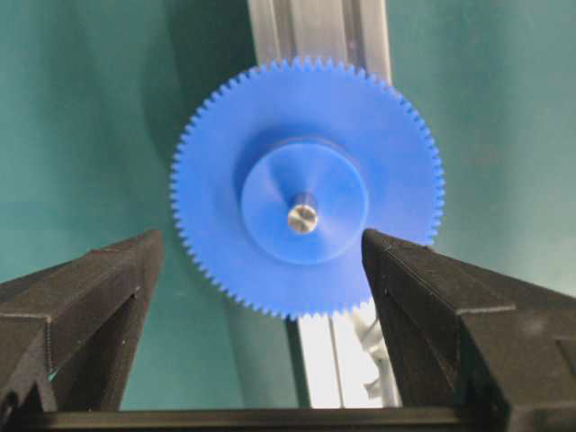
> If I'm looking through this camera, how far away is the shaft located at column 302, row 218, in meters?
0.253 m
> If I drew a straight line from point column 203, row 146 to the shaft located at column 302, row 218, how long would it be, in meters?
0.058 m
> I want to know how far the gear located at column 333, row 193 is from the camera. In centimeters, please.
26.1 cm
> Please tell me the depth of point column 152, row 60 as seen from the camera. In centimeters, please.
31.6 cm
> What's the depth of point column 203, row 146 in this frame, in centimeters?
26.7 cm
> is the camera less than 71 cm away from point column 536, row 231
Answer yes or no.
yes
